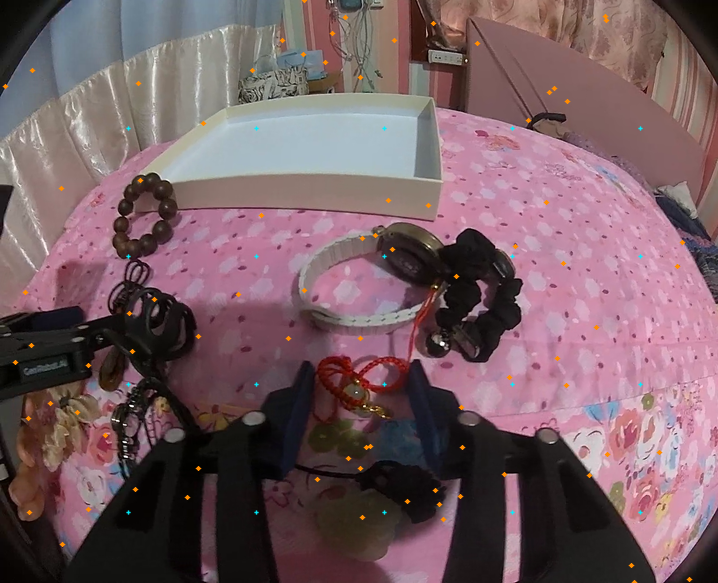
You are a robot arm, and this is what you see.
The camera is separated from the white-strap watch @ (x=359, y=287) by 161 millimeters.
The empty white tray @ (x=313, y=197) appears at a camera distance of 195 millimeters.
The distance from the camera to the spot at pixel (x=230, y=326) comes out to 148 millimeters.
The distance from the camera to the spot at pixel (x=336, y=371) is 123 millimeters.
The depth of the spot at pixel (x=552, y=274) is 159 millimeters.
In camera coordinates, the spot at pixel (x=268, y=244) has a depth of 187 millimeters.
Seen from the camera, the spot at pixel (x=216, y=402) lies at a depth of 121 millimeters.
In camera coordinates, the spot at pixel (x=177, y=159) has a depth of 284 millimeters.
